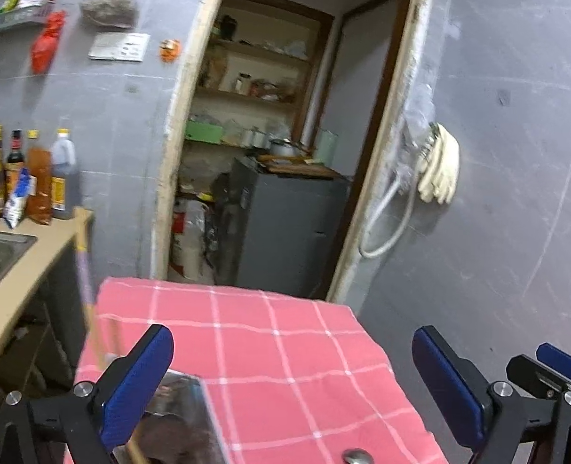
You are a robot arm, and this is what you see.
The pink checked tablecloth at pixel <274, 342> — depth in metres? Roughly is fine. 0.45 m
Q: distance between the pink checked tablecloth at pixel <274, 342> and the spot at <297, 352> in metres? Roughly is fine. 0.04 m
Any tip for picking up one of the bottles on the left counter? Grip it around the body, keep upright
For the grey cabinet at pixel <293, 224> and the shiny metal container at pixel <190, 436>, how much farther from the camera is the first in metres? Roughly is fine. 1.21 m
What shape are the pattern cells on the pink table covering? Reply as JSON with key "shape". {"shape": "rectangular"}
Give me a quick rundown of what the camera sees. A table with a pink and white checked covering sits in front of a doorway, with black gripper fingers at the lower edges of the view. Bottles stand on a counter to the left, and through the doorway there's a dark grey cabinet with shelves above it. Gloves and a pale hose hang on the grey wall to the right.
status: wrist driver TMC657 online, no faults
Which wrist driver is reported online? TMC657
